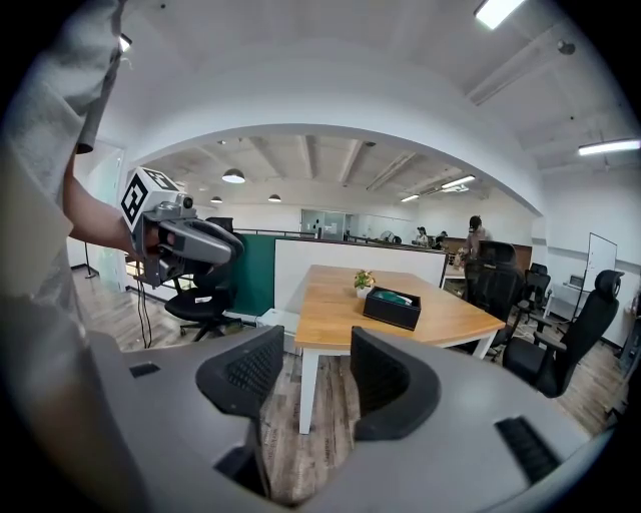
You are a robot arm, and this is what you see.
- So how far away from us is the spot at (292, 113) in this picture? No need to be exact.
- ~127 cm.
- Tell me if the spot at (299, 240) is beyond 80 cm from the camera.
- Yep.
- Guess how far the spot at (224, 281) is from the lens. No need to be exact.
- ~110 cm.
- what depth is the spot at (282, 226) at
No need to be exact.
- ~640 cm.
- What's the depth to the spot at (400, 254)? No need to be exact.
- ~146 cm.
